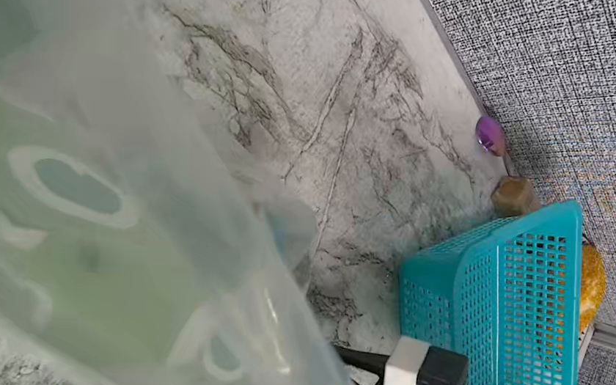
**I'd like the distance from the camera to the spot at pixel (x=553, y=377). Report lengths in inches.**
24.5 inches.

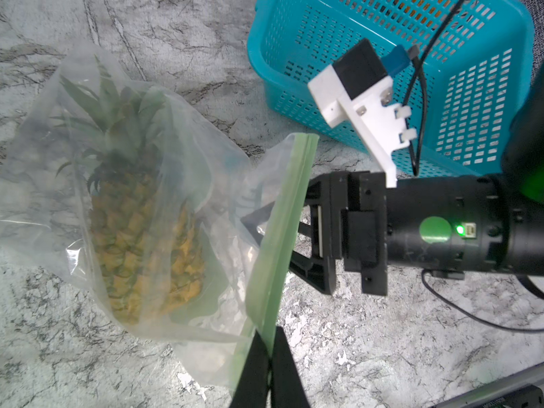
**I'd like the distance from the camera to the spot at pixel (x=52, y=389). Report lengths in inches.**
9.2 inches.

